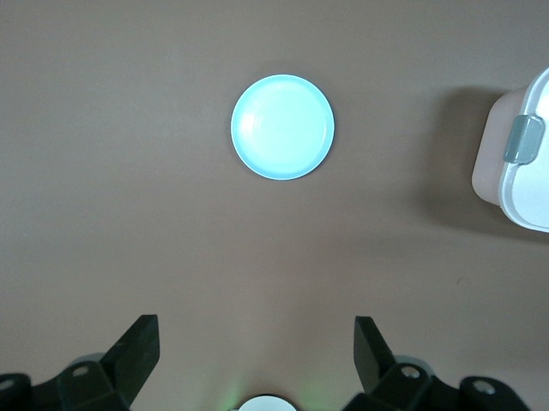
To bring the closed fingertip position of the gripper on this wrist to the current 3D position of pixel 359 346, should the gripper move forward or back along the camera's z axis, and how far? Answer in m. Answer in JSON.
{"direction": "back", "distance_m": 0.021}

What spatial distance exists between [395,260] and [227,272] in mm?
332

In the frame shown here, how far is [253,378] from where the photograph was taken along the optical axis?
28.11 inches

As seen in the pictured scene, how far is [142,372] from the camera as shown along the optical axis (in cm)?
13.4

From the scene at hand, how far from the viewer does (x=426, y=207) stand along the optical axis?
2.056 ft

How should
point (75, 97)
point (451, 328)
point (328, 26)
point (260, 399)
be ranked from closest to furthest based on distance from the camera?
1. point (328, 26)
2. point (75, 97)
3. point (451, 328)
4. point (260, 399)

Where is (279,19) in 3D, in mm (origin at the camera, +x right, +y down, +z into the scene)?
(4, -335, 581)

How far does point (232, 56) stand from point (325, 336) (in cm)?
57.8

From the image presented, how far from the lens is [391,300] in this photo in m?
0.664

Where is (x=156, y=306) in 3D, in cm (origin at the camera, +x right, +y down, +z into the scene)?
(-25.3, 20.6, 69.5)

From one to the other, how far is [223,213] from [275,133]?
18.5cm

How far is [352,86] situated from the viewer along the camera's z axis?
59.5cm

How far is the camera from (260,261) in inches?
26.16

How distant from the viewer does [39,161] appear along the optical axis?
2.138 ft

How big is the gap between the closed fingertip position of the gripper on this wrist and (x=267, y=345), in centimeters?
57.9

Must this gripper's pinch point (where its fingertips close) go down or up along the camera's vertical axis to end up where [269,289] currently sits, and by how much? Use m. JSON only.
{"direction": "down", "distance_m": 0.101}

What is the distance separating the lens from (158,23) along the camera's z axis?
0.593 meters

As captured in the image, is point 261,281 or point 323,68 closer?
point 323,68

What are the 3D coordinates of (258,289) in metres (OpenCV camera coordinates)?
(-0.038, 0.164, 0.675)

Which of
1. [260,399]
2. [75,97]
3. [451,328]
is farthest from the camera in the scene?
[260,399]

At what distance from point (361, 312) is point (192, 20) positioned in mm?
639

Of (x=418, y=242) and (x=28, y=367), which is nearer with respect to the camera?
(x=418, y=242)

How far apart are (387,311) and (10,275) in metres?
0.791

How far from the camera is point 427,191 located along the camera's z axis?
621mm

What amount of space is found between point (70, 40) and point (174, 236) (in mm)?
410

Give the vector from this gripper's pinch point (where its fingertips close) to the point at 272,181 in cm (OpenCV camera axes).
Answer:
(0.1, -11.6, 47.0)

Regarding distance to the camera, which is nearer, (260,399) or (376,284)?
(376,284)
